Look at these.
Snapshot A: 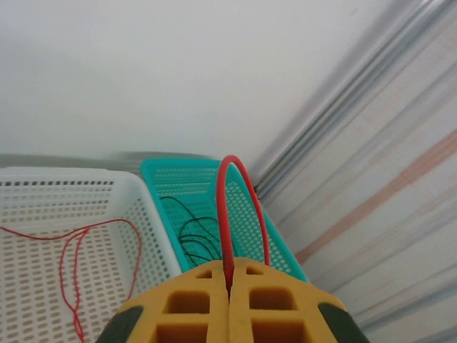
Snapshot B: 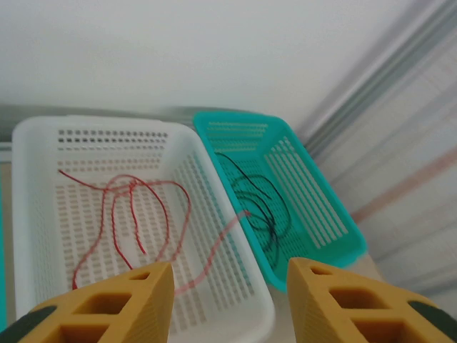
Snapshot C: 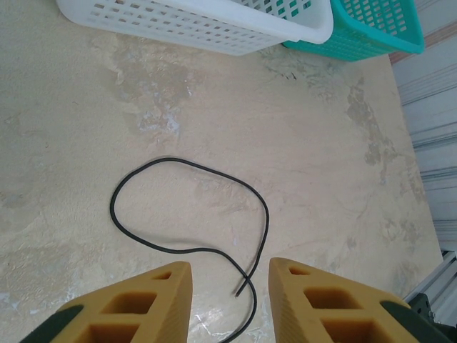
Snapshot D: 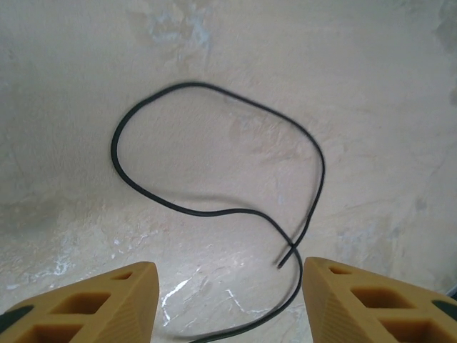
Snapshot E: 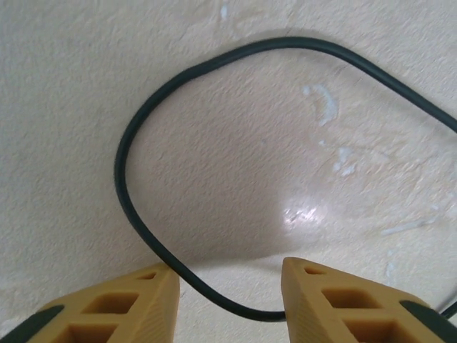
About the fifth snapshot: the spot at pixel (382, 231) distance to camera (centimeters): 11
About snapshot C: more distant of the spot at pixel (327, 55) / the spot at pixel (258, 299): spot at pixel (327, 55)
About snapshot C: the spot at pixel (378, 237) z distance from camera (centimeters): 45
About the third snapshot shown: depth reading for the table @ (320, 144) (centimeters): 41
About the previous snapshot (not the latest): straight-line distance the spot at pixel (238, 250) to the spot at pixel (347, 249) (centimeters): 12
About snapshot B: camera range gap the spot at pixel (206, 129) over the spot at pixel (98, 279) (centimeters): 19
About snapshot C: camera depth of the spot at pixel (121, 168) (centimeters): 23
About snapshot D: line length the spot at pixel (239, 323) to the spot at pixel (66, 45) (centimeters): 21
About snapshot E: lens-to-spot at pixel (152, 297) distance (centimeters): 7
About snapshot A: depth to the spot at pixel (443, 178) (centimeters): 59
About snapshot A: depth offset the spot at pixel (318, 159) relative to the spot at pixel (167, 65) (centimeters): 30
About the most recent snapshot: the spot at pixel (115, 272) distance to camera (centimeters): 9
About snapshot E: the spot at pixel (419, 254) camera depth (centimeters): 12
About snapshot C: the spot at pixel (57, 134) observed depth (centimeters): 21
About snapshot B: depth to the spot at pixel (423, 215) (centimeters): 65
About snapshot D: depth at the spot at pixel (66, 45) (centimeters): 15
